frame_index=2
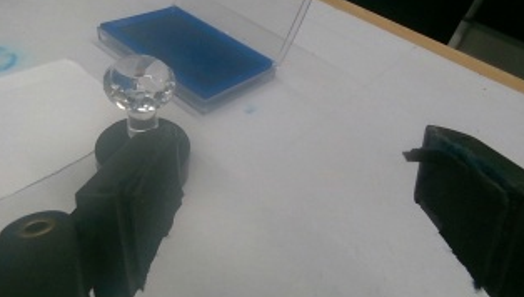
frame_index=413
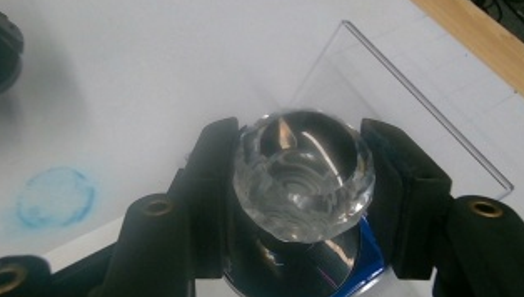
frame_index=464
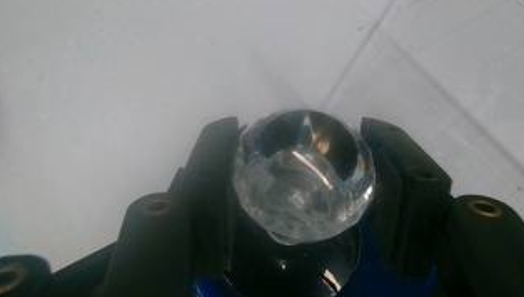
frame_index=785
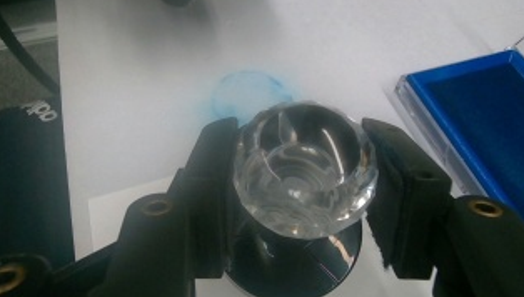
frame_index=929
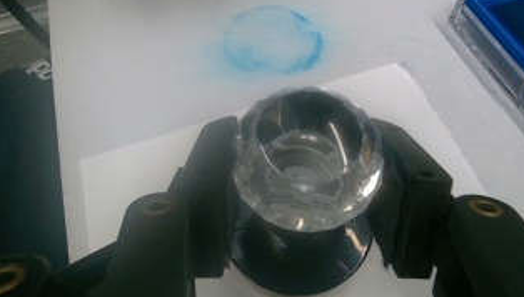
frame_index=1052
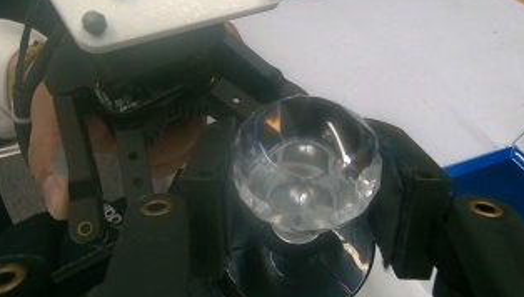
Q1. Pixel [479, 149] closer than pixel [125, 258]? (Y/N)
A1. N

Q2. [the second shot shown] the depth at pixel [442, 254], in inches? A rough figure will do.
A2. 3 inches from the camera.

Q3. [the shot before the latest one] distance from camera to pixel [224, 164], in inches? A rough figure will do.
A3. Roughly 3 inches from the viewpoint.

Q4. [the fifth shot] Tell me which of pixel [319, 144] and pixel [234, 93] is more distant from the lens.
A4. The farther one is pixel [234, 93].

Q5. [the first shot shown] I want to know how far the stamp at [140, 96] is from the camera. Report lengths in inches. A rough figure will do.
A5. The depth is 7 inches.

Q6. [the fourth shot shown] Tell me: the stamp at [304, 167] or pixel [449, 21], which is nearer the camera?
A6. The stamp at [304, 167] is in front.

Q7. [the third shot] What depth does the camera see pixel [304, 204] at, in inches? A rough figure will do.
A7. 3 inches from the camera.

